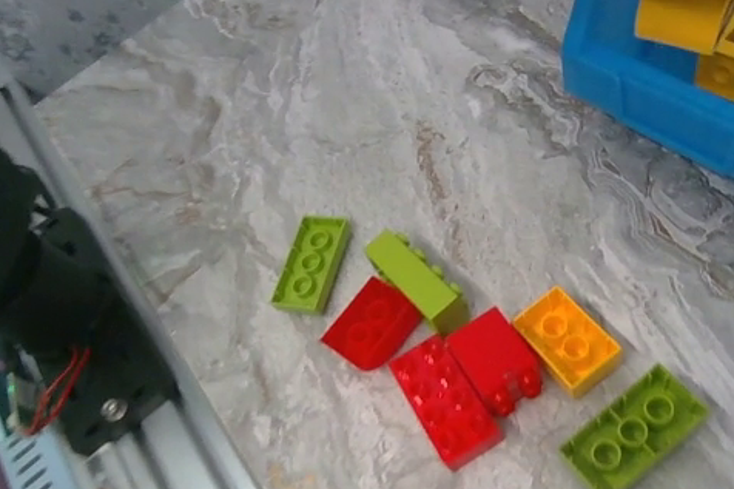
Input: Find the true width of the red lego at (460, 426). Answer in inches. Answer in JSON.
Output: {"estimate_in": 1.2}
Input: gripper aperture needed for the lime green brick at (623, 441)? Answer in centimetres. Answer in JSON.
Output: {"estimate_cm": 3.4}
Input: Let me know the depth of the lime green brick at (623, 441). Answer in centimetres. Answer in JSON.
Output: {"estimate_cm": 27.1}
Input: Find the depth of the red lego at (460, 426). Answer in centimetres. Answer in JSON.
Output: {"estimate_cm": 29.5}
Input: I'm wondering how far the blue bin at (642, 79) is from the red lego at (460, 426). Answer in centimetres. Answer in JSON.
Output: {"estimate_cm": 20.2}
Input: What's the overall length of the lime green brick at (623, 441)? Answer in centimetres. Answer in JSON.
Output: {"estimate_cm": 6.2}
